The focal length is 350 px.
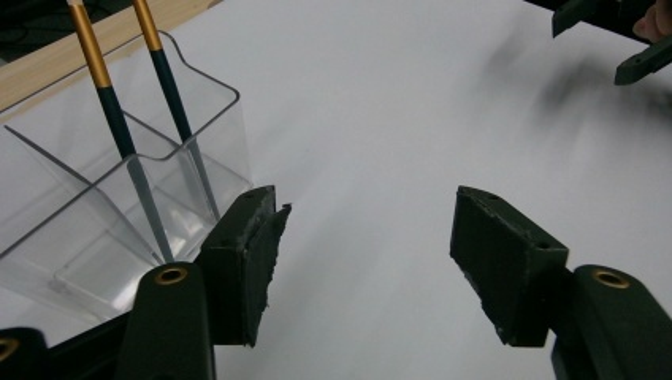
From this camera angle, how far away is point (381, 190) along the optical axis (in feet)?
0.874

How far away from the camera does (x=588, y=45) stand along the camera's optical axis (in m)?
0.415

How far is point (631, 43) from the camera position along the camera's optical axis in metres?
0.425

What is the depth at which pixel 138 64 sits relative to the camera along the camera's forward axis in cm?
20.1

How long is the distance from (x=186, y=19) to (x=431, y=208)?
1.155 ft

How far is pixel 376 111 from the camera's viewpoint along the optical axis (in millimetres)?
315

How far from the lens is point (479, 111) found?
1.080 ft

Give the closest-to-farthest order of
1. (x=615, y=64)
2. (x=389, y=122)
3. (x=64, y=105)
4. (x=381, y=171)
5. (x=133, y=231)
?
(x=133, y=231) → (x=64, y=105) → (x=381, y=171) → (x=389, y=122) → (x=615, y=64)

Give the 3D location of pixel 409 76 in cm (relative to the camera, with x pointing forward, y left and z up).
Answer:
(34.8, -7.4, 11.5)

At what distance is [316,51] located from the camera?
0.354m

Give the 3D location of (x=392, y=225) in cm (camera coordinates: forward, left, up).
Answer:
(25.0, -4.1, -2.6)

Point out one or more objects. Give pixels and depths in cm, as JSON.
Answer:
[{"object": "brushes", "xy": [118, 119], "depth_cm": 17.1}, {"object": "holder", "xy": [102, 214], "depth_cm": 14.0}]

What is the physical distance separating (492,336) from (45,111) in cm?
30.4

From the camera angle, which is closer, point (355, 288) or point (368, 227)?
point (355, 288)

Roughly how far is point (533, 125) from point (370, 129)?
0.526 ft

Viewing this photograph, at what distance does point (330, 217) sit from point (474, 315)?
115 millimetres

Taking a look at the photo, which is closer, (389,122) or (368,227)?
(368,227)

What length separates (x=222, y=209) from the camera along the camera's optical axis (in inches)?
9.17
